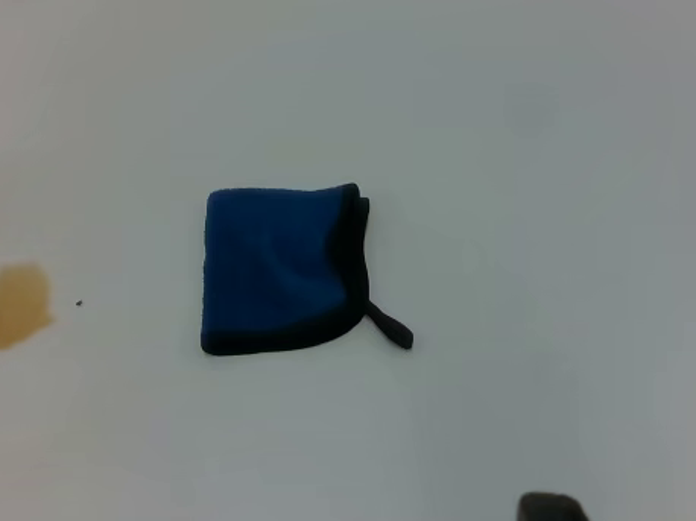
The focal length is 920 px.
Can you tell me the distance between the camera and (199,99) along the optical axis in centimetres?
71.3

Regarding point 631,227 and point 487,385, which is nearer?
point 487,385

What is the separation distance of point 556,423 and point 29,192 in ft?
1.31

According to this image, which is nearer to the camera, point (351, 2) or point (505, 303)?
point (505, 303)

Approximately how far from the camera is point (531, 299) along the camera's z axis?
1.891ft

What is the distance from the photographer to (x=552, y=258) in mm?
594

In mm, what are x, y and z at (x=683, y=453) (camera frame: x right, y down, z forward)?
(184, 106, 506)

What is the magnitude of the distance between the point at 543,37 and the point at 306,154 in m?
0.21

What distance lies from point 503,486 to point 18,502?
27.2cm

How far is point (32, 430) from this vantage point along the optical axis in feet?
1.80

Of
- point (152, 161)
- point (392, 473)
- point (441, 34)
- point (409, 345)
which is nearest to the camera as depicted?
point (392, 473)

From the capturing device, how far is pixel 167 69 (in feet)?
2.42

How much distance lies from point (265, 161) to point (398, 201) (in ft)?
0.34

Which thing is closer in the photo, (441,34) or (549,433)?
(549,433)

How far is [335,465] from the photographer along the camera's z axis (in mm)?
519

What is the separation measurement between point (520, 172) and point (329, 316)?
175mm

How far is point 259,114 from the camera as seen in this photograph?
69.8 cm

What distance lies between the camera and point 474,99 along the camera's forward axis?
0.69m

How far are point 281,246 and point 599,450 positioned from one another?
9.42 inches

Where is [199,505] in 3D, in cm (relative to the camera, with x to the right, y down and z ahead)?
(-8.2, 13.6, 51.1)

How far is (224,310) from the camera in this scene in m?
0.58

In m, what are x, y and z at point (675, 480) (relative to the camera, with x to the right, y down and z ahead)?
(0.177, 0.119, 0.497)

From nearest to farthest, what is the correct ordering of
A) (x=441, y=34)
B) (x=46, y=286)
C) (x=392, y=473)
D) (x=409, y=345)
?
(x=392, y=473) → (x=409, y=345) → (x=46, y=286) → (x=441, y=34)
